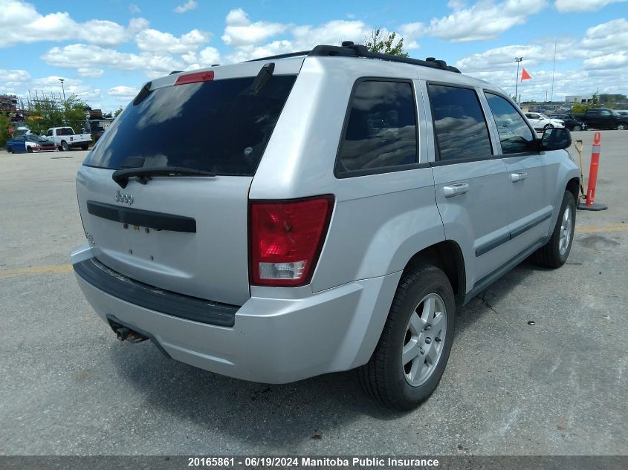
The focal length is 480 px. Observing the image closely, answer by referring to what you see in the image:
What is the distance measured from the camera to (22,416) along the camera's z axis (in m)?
2.71

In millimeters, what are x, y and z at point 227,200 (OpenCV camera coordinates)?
(-364, -146, 2012)

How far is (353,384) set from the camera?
292cm

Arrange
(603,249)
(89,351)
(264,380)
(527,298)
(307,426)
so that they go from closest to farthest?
(264,380) → (307,426) → (89,351) → (527,298) → (603,249)

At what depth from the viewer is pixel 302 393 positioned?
2846 mm

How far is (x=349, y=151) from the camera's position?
221cm

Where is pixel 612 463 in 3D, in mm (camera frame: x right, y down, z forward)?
(1367, 1047, 2199)

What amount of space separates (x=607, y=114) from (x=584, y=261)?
37810mm

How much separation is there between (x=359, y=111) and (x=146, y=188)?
1.08 meters

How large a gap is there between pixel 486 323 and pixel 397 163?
1.86 meters

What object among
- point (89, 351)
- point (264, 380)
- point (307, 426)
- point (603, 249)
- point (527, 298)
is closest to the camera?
point (264, 380)

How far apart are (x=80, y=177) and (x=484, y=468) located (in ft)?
8.89

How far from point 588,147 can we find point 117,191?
2217 cm

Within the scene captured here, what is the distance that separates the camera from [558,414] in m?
2.57

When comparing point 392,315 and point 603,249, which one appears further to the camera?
point 603,249

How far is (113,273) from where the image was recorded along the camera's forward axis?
2715 millimetres

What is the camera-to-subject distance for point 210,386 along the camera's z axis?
296cm

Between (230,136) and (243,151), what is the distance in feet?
0.48

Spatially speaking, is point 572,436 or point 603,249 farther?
point 603,249

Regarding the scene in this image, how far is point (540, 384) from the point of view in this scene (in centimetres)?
286

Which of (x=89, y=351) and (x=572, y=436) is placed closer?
(x=572, y=436)

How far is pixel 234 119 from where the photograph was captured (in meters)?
2.25

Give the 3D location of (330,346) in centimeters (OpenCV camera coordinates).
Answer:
(7, 49, 213)
